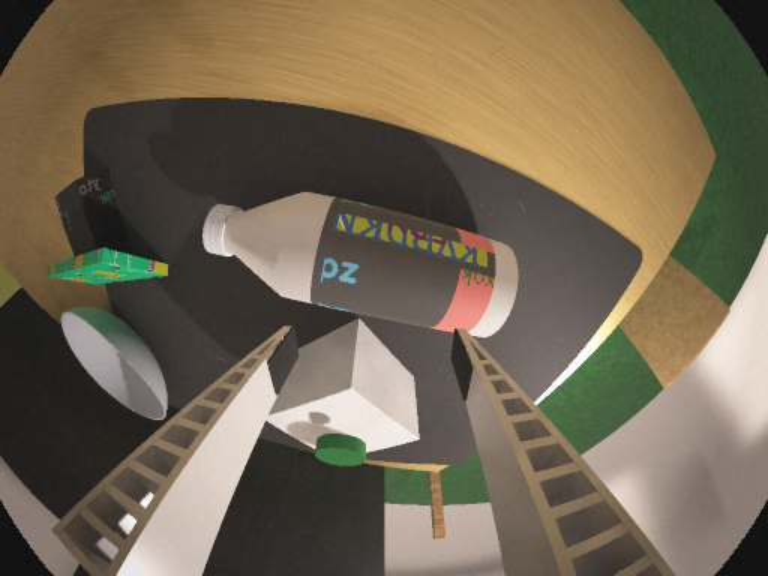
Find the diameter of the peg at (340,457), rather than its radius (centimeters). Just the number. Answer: 4.3
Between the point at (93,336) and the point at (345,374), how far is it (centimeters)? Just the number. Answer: 39.0
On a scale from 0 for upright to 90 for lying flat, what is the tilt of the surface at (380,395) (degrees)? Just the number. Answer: 0
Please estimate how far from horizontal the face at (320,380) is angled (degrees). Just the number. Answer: 90
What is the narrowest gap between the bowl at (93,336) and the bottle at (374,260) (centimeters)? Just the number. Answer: 18.2
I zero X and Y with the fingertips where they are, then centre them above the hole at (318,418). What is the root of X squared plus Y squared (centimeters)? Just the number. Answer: 11.1
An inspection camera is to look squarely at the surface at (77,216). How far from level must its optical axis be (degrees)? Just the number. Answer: 89
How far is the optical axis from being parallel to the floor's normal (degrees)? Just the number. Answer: 33
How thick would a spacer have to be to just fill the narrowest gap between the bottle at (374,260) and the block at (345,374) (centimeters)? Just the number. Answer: 3.7
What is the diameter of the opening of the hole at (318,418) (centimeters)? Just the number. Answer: 1.9
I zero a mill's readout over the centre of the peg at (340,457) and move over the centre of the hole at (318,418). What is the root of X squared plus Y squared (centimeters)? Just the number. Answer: 4.7
